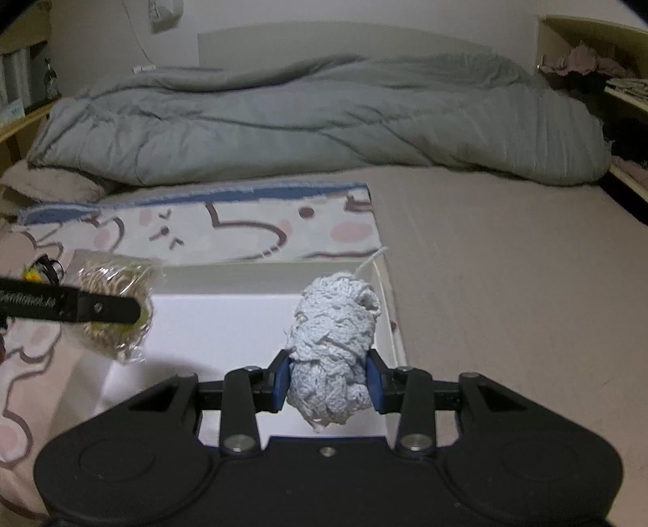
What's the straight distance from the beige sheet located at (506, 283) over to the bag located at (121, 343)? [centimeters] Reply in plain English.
Straight-line distance, the beige sheet located at (506, 283) to the bag located at (121, 343): 46.1 cm.

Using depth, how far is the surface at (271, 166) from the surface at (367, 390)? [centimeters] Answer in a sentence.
The surface at (367, 390) lies at a distance from the surface at (271, 166) of about 61.1 cm.

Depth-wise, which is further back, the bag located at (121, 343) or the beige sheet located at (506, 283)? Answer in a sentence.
Out of the bag located at (121, 343) and the beige sheet located at (506, 283), the one further from the camera is the beige sheet.

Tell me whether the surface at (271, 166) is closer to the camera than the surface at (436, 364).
no

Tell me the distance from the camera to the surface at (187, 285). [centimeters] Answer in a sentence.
The surface at (187, 285) has a depth from the camera of 35.4 cm.

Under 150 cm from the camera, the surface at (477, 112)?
yes

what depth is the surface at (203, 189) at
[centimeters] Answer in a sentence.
In camera coordinates, the surface at (203, 189) has a depth of 61.4 cm.

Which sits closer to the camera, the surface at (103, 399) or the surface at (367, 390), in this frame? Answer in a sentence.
Out of the surface at (103, 399) and the surface at (367, 390), closest to the camera is the surface at (367, 390).

